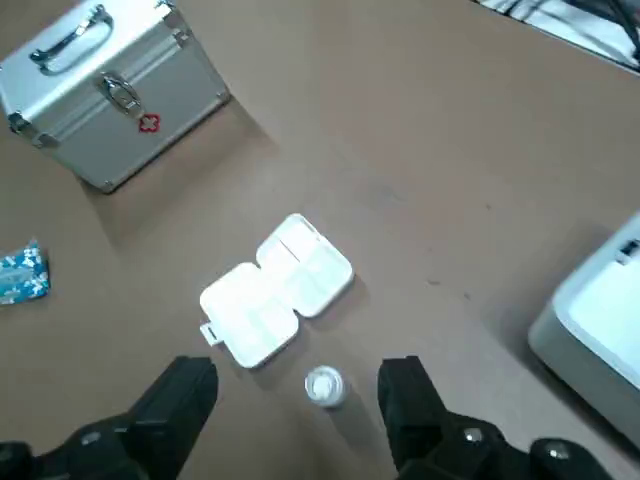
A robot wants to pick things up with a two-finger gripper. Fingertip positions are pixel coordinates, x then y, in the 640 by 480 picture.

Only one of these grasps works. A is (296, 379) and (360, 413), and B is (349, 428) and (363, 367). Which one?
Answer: A

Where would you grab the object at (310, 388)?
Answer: [[322, 418], [340, 360]]

